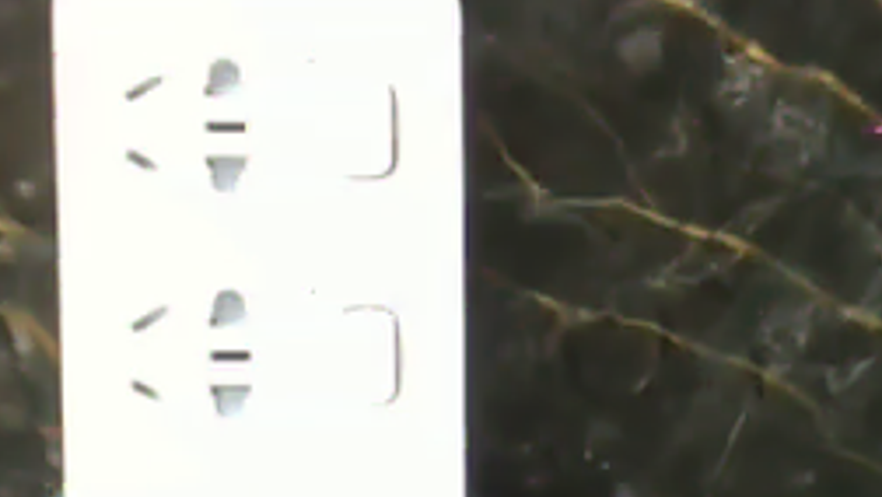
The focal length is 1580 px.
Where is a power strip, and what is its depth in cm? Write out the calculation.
Position in the image: (260, 386)
Edge pixels: (62, 407), (464, 400)
Apparent size = √((464 − 62)² + (407 − 400)²) = 402 px
Physical size ≈ 7.3 cm
Depth = focal length × physical size ÷ apparent size = 1580 × 7.3 ÷ 402 = 28.7 cm
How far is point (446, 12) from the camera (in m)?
0.290
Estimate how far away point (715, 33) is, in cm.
32.3
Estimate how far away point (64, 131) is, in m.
0.285
